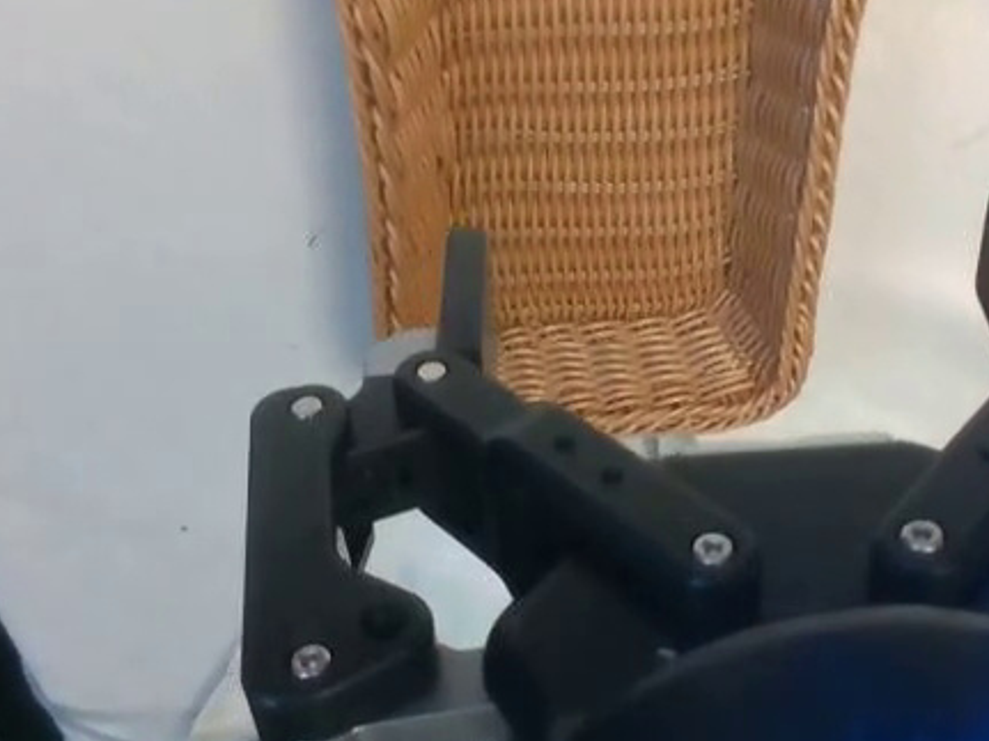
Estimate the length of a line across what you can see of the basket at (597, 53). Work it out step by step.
Real size ≈ 18.5 cm
Edges: (361, 149), (836, 149)
Size in the image = 836 − 361 = 475 px
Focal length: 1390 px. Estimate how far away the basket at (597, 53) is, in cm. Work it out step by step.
Depth = focal length × real size / size in the image = 1390 × 18.5 / 475 = 54.1 cm
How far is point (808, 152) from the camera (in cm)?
55.0
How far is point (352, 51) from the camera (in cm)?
51.0
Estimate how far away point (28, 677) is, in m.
0.854
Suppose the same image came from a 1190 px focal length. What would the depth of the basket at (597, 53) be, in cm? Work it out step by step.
Depth = focal length × real size / size in the image = 1190 × 18.5 / 475 = 46.3 cm
